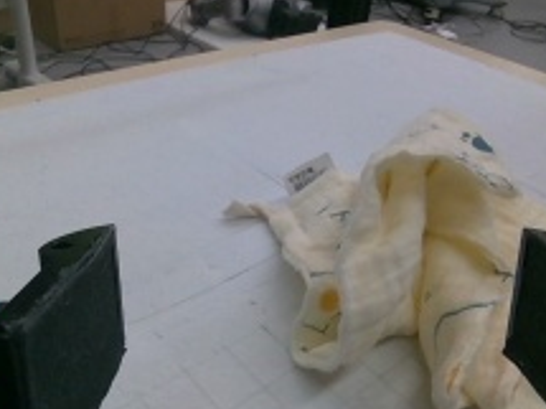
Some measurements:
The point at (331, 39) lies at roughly 60.4 cm from the camera.
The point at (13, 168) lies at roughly 31.6 cm from the camera.
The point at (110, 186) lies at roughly 31.0 cm from the camera.
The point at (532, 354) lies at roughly 9.5 cm from the camera.
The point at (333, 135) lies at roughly 39.1 cm from the camera.
